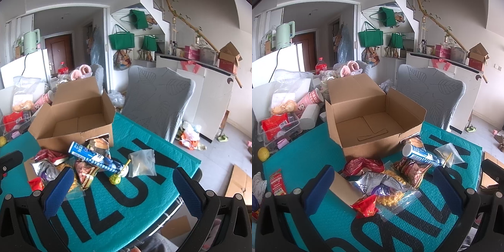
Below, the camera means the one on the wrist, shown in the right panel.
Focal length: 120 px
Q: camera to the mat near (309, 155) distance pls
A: Around 33.7 centimetres
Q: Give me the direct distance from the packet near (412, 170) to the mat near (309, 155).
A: Around 31.6 centimetres
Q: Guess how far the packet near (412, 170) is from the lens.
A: Around 24.3 centimetres
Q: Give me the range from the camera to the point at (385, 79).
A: Around 237.9 centimetres
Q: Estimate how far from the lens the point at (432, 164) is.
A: Around 24.8 centimetres
